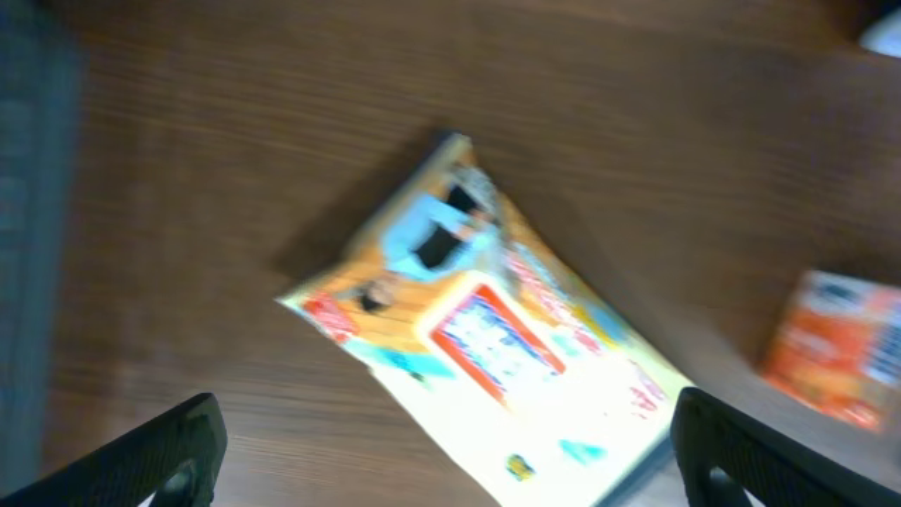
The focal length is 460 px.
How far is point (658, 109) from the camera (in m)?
0.27
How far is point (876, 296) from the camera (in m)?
0.24
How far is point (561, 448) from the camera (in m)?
0.26
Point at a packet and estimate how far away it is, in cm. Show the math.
Position in the image: (517, 368)
Edges: (424, 427), (576, 277)
Size in pixels = sqrt((576 - 424)^2 + (427 - 277)^2) = 214 px
True size ≈ 12.3 cm
Depth = focal length * true size / size in pixels = 460 * 12.3 / 214 = 26.4 cm
